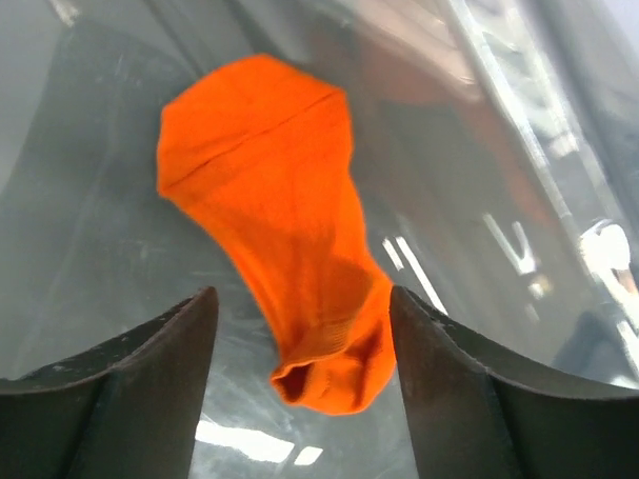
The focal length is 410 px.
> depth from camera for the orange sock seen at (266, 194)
0.159 m
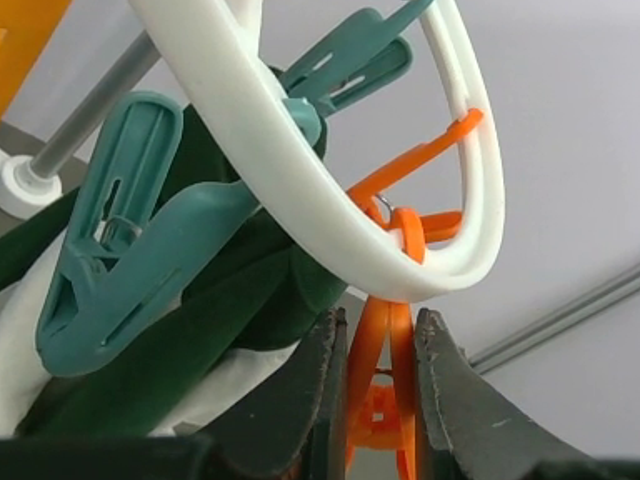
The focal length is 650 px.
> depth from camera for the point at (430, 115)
0.734 m
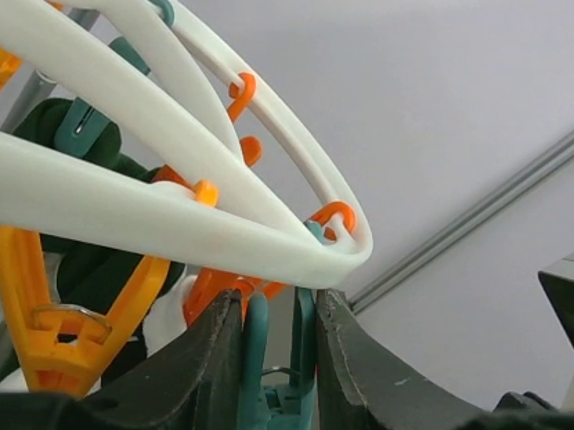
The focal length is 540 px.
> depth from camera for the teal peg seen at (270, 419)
0.140 m
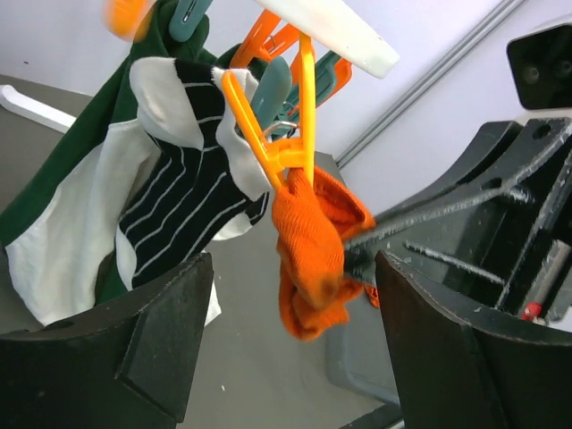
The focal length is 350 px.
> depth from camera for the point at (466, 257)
0.163 m
